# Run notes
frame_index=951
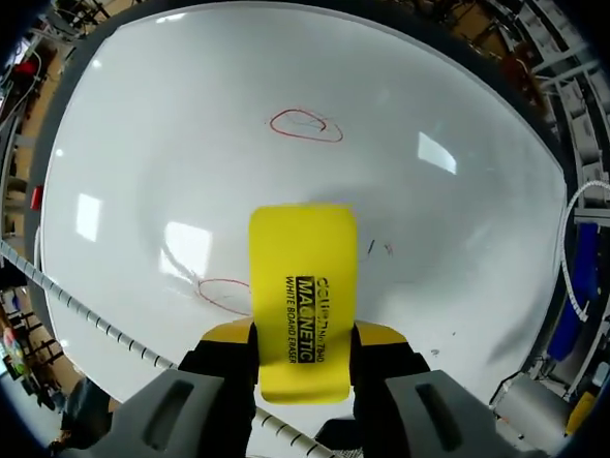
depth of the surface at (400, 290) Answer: 6.5 inches
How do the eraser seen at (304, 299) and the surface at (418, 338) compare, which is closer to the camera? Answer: The eraser seen at (304, 299)
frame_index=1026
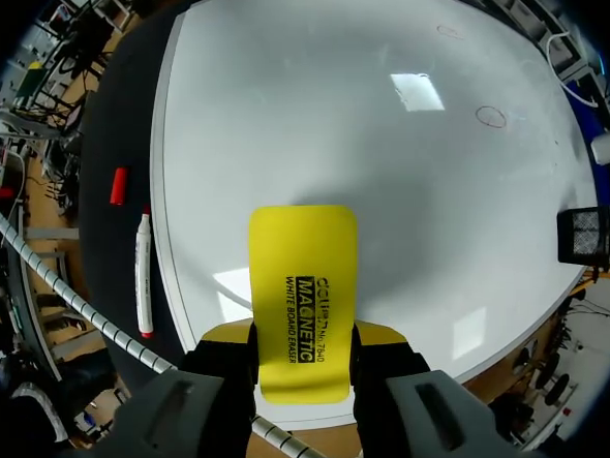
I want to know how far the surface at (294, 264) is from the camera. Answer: 3.4 inches
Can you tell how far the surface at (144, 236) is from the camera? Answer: 6.2 inches
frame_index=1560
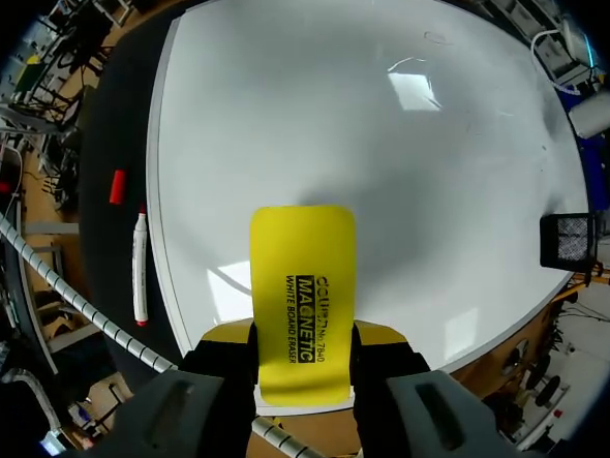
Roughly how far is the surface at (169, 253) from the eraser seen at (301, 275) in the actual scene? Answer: 6.0 inches
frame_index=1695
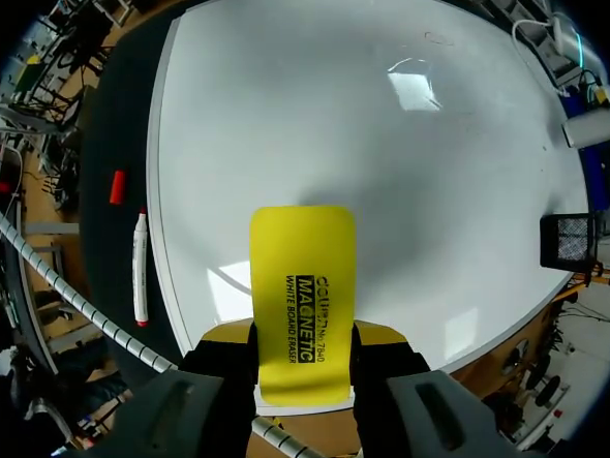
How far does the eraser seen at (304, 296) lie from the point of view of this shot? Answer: 3.5 inches
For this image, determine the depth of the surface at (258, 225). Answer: 3.7 inches
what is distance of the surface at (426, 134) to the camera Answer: 6.8 inches
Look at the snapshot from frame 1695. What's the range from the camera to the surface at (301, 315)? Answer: 3.4 inches
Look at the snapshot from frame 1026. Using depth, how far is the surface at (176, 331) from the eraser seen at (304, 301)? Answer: 6.2 inches
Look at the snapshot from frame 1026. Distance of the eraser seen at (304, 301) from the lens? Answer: 3.4 inches
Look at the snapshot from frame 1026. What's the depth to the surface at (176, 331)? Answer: 6.4 inches
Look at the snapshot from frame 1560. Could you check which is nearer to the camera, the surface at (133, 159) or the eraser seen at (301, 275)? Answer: The eraser seen at (301, 275)
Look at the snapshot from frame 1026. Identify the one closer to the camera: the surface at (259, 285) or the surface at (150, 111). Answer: The surface at (259, 285)
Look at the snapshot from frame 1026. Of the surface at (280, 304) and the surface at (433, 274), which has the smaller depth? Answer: The surface at (280, 304)
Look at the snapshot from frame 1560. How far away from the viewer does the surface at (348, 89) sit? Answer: 6.8 inches
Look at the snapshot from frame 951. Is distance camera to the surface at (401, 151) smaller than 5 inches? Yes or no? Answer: No
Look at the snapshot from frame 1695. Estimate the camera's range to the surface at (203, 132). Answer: 6.9 inches
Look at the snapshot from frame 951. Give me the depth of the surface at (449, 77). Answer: 6.1 inches
